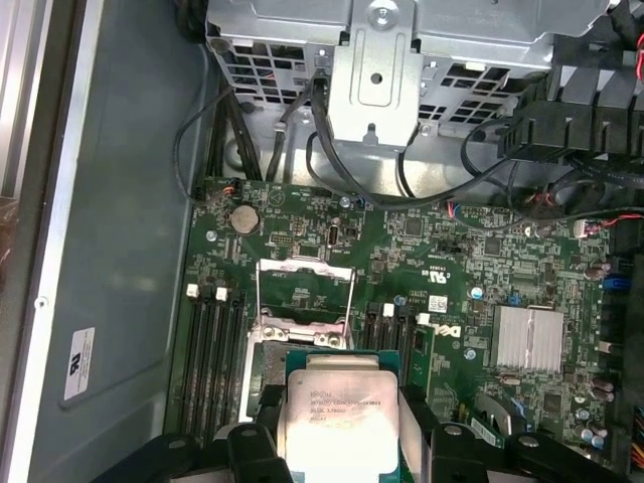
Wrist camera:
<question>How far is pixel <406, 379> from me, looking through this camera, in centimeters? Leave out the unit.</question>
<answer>27.7</answer>
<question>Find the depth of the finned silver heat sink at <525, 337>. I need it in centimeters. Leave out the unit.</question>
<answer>27.1</answer>
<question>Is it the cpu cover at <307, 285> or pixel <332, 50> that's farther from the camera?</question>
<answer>cpu cover at <307, 285></answer>
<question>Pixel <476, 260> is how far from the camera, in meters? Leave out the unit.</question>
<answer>0.288</answer>
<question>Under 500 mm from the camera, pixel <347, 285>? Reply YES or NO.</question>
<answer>YES.</answer>
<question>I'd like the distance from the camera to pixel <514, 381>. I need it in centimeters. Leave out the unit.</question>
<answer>27.9</answer>
